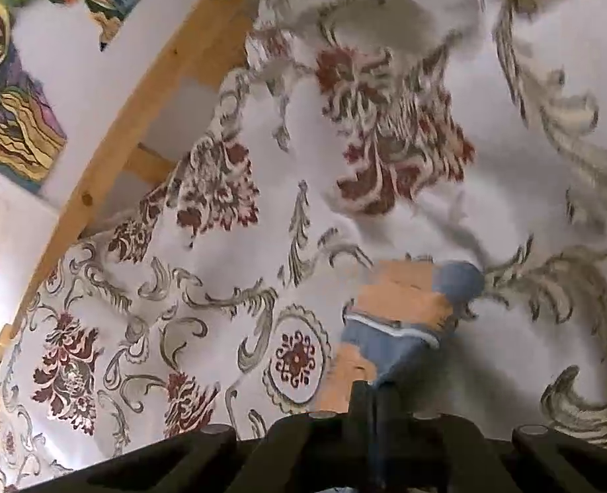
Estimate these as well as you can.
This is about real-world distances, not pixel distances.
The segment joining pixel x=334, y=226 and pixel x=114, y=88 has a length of 594 mm.
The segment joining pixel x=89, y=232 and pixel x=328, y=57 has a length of 593 mm.
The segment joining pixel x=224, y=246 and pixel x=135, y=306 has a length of 189 mm.
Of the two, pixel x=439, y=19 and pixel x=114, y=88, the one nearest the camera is pixel x=439, y=19.
